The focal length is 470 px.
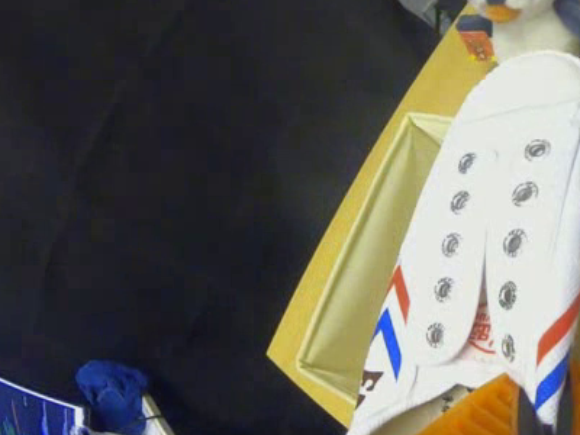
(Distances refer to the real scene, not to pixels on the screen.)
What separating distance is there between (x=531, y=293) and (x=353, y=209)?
1.892 feet

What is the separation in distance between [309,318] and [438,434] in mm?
586

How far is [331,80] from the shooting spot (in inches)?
41.48

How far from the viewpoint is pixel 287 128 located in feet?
3.460

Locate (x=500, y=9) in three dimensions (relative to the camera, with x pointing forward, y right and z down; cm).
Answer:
(38.4, 18.3, -23.1)

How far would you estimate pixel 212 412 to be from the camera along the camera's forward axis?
3.835ft

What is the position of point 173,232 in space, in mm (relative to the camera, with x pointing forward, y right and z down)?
(1015, -260, 39)

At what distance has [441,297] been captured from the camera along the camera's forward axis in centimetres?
15.2

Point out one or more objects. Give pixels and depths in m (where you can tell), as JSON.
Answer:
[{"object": "open storage box", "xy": [358, 263], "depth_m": 0.405}, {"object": "penguin toy", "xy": [518, 2], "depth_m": 0.366}, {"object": "white shoe", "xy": [503, 234]}]

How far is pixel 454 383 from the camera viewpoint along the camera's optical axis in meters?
0.136

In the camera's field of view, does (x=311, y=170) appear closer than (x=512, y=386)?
No

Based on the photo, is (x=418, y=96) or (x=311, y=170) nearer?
(x=418, y=96)

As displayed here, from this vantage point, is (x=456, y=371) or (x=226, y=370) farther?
(x=226, y=370)

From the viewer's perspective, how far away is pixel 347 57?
104.8 cm

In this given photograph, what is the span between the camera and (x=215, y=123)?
3.228 ft

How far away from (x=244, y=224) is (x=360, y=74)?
469mm

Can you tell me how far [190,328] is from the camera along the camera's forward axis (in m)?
1.089
